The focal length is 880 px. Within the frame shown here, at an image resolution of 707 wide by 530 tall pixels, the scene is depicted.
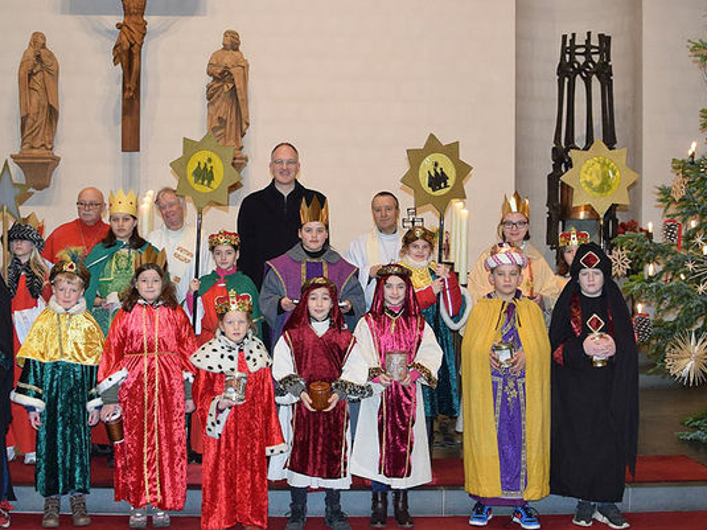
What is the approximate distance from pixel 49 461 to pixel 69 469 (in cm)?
12

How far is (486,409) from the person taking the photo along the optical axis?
16.7 ft

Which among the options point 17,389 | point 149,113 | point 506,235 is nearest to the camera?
point 17,389

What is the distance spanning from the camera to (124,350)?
4.89m

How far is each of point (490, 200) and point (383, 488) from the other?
616cm

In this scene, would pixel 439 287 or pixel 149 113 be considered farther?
pixel 149 113

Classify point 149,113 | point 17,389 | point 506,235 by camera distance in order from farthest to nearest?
point 149,113 > point 506,235 > point 17,389

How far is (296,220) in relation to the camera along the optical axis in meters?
6.36

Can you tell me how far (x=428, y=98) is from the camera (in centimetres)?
1066

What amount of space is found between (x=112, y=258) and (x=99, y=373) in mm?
1203

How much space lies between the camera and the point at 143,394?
16.0 ft

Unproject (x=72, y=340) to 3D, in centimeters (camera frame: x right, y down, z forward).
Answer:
(-156, 42, 488)

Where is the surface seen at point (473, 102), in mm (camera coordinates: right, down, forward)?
(1455, -1970, 10679)

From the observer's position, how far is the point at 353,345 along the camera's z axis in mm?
4976

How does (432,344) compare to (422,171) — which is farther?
(422,171)

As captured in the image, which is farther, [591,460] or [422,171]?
[422,171]

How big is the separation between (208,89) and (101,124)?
1389 millimetres

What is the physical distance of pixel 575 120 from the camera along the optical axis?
1135cm

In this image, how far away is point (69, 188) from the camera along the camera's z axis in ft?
34.0

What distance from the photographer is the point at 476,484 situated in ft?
16.7

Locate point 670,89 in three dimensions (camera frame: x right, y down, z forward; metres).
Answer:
(3.95, -2.19, 11.03)

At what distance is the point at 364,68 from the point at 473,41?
1.37 m

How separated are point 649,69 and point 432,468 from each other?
23.5 feet
